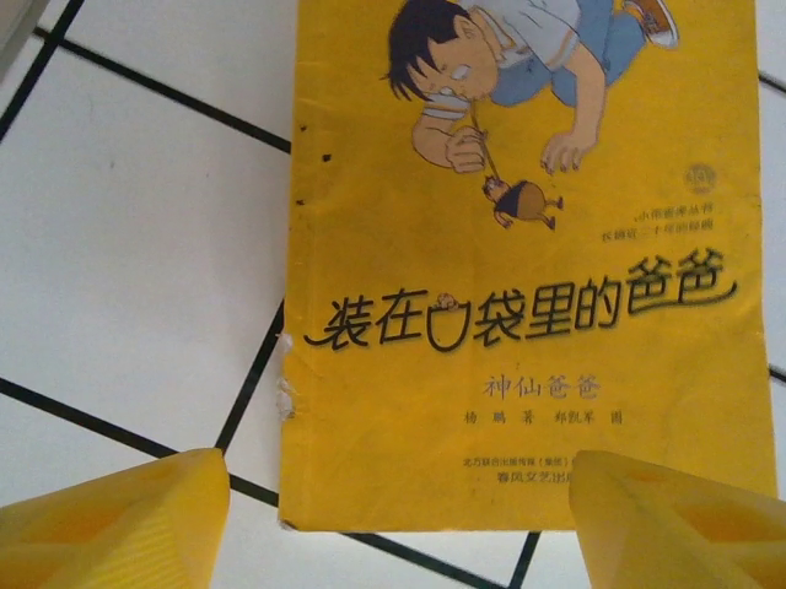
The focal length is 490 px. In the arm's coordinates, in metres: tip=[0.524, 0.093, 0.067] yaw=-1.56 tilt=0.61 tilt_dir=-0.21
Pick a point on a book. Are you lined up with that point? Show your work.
Book: at (515, 270)
Where the gripper would land if lowered vertically: (374, 439)
Error right in the image ≈ 0.041 m
Error up in the image ≈ 0.049 m
Image right, in the arm's axes = (cos(yaw), sin(yaw)) = (cos(-1.56), sin(-1.56)) = (0.011, -1.000)
Image up, in the arm's axes = (-sin(yaw), cos(yaw)) = (1.000, 0.011)
Move = error right * image right + error up * image up = 0.041 * (0.011, -1.000) + 0.049 * (1.000, 0.011) = (0.049, -0.040) m
Goal = tip + move = (0.524, 0.093) + (0.049, -0.040) = (0.573, 0.053) m
Distance to move = sqrt(0.049^2 + (-0.040)^2) = 0.063 m
Lined up (within 0.02 m)? 0.063 >= 0.02, so no
